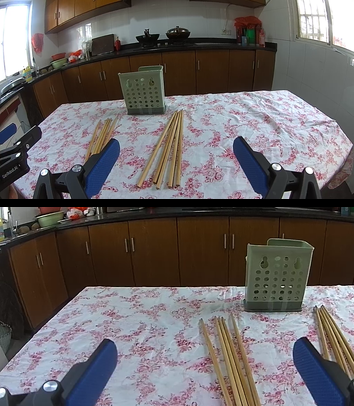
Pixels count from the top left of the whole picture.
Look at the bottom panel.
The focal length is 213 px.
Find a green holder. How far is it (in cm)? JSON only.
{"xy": [278, 275], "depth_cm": 37.3}
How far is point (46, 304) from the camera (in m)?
1.32
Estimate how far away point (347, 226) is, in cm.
133.5
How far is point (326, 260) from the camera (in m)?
1.45
